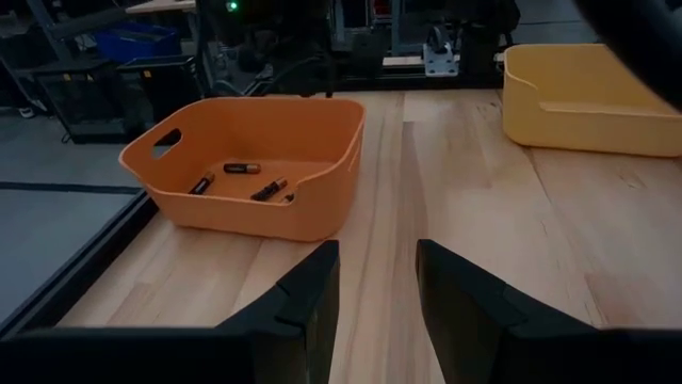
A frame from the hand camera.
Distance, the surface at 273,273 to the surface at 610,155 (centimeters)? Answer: 37.0cm
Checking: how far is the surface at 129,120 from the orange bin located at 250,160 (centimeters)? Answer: 247.3cm
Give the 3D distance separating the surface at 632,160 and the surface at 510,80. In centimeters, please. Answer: 15.1cm
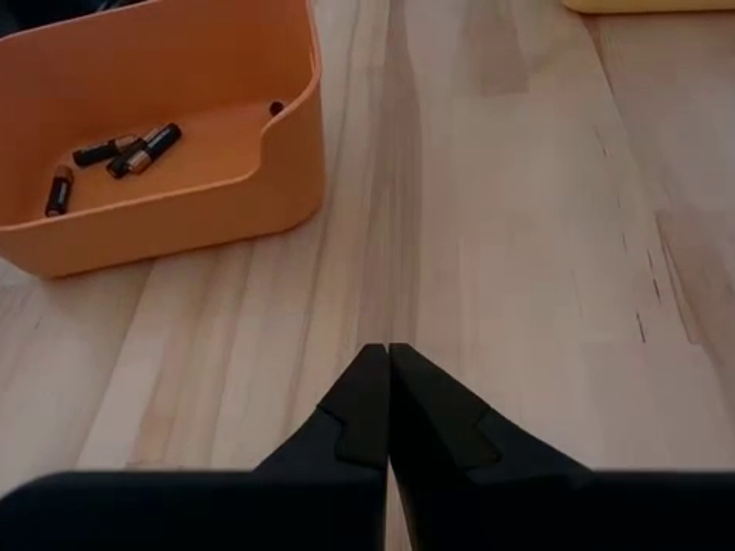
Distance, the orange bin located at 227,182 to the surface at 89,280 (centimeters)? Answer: 10.6cm
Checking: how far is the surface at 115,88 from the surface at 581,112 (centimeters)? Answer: 29.1cm
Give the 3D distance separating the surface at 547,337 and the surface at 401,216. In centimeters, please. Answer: 9.6cm
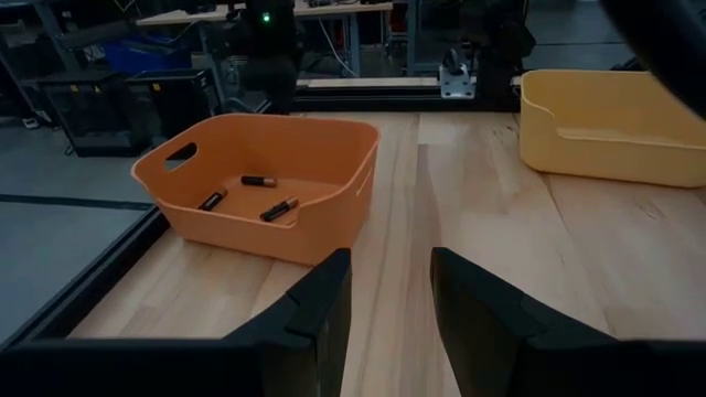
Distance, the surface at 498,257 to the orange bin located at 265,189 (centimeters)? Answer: 25.5cm
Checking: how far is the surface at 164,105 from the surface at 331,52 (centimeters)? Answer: 145.4cm
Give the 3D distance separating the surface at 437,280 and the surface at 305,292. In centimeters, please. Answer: 4.0cm
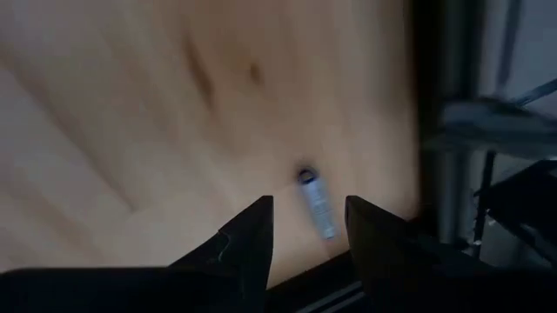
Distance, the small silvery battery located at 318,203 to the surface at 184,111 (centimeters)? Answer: 7.9cm
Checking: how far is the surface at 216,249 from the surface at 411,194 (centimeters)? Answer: 13.7cm
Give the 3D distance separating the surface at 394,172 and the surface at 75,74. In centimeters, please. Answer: 14.6cm
